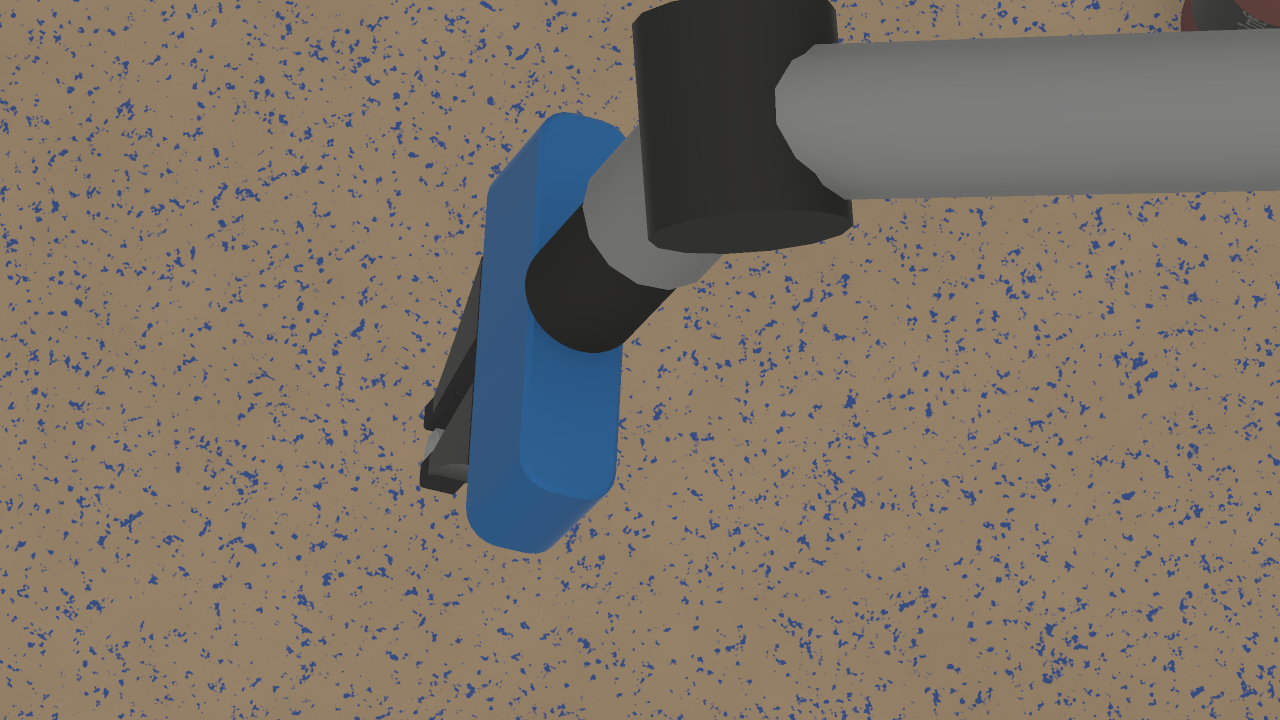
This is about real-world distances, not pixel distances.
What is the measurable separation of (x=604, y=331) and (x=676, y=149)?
0.12 m

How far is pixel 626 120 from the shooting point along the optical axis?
1.86 meters

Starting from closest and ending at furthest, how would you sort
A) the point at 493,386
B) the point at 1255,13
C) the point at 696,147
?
1. the point at 696,147
2. the point at 493,386
3. the point at 1255,13

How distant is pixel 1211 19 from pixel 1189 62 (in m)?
0.38

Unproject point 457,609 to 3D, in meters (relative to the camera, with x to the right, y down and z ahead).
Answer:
(-0.070, 0.096, 1.832)

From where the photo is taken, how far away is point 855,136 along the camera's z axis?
57.59 inches

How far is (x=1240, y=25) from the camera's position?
5.813ft

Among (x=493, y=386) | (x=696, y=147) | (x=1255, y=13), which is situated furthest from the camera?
(x=1255, y=13)

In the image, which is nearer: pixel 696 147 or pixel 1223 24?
pixel 696 147

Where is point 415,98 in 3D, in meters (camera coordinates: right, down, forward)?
(-0.088, -0.102, 1.867)

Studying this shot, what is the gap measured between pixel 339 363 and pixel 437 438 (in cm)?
14.9

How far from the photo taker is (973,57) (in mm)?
1454

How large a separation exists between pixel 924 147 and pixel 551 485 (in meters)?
0.20

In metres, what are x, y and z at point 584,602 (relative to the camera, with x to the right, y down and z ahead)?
(-0.021, 0.093, 1.832)

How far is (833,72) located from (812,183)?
0.04 m

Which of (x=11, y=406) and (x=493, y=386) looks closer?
(x=493, y=386)

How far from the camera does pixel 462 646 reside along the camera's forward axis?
182.9 centimetres

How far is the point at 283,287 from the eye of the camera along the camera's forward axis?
185.4 cm

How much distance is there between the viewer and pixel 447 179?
186.1 centimetres

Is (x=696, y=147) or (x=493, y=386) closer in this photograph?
(x=696, y=147)

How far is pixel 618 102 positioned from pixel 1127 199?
202 mm

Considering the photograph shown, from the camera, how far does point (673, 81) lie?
4.858ft

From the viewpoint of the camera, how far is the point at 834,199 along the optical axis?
1.48 metres
